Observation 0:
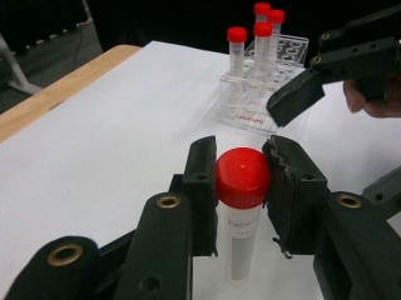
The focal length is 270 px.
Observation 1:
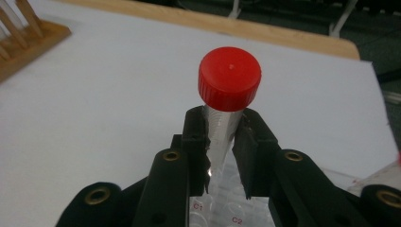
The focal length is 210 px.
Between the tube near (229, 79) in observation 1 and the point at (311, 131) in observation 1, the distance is two hundred twenty-four millimetres.
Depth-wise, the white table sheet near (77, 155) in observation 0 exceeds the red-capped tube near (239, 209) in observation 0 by two hundred sixty-seven millimetres.
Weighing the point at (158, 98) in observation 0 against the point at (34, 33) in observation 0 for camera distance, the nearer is the point at (158, 98) in observation 0.
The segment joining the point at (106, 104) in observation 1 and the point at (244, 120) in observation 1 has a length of two hundred twenty-nine millimetres.
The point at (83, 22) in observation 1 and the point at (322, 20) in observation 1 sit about one thousand seven hundred ninety-one millimetres from each other.
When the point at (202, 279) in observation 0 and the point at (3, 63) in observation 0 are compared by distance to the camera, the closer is the point at (202, 279) in observation 0.
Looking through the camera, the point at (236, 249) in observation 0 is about one hundred twenty millimetres away.
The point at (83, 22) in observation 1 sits three hundred eighty-nine millimetres from the camera.
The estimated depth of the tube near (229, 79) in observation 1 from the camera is sixty-two millimetres.
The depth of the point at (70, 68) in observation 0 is one thousand eight hundred sixty-two millimetres.
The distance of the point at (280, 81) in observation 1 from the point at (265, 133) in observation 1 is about two hundred forty-five millimetres.
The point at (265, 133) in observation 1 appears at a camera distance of seventy-nine millimetres.
